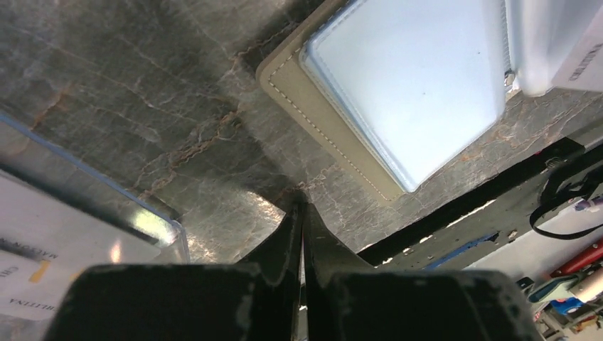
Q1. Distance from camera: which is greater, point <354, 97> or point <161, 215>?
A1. Point <161, 215>.

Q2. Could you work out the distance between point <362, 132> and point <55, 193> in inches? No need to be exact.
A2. 4 in.

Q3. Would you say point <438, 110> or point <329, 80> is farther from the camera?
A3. Point <438, 110>.

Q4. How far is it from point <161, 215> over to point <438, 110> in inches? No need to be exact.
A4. 5 in.

